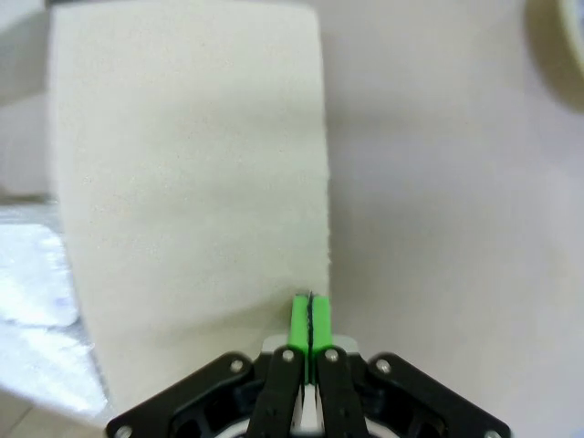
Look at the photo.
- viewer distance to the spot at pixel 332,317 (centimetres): 22.3
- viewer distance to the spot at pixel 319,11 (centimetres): 18.2
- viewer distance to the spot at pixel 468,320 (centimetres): 22.1
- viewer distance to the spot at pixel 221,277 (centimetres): 13.6
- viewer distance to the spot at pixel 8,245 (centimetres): 22.0
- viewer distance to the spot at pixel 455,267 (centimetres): 21.3
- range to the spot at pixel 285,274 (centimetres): 14.4
